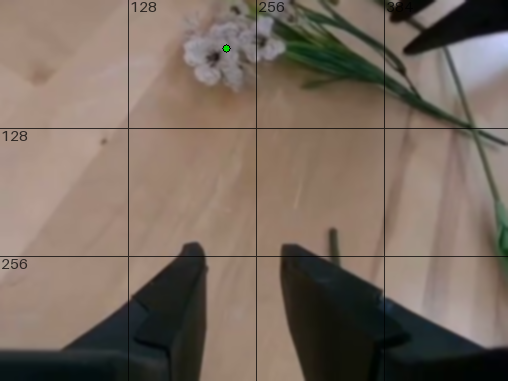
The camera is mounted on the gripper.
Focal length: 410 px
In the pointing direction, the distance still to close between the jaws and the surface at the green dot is 163 mm.
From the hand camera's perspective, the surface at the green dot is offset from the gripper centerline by 56 mm up.
